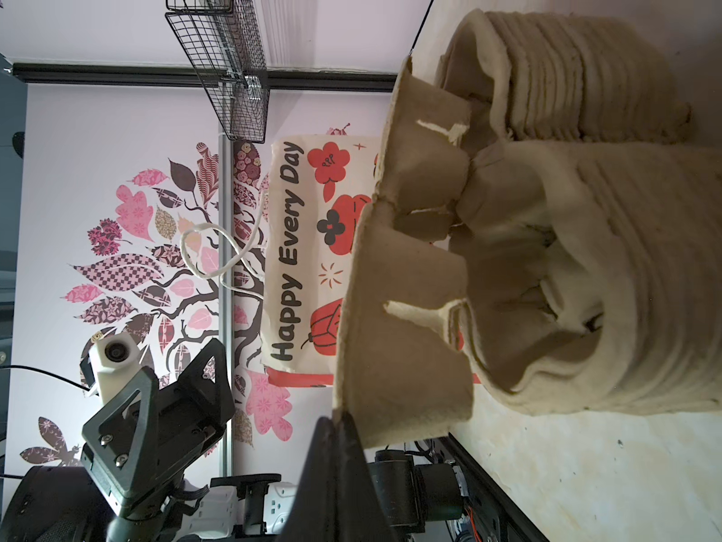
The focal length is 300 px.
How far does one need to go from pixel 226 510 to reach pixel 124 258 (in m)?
0.576

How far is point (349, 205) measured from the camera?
0.276 metres

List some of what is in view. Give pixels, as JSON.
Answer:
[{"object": "tan pulp carrier", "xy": [410, 281]}]

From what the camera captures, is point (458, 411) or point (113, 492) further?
point (113, 492)

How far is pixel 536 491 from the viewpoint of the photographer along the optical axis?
12.71 inches

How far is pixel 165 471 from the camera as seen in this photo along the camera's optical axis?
0.238 metres

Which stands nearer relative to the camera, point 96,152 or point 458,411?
point 458,411

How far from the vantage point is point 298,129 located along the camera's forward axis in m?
0.770

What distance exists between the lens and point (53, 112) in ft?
2.212

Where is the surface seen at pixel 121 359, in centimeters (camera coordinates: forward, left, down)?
(28.1, 23.6, 8.0)

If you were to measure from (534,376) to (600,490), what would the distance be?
8.02 inches

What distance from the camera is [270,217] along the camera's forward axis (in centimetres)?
25.3

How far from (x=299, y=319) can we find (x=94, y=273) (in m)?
0.726

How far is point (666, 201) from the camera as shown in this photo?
0.111 m

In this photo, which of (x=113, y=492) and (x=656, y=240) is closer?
(x=656, y=240)

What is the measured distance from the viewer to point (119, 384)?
27.6 centimetres

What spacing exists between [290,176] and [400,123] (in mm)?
140

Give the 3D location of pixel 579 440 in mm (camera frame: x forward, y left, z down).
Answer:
(272, -178, 130)
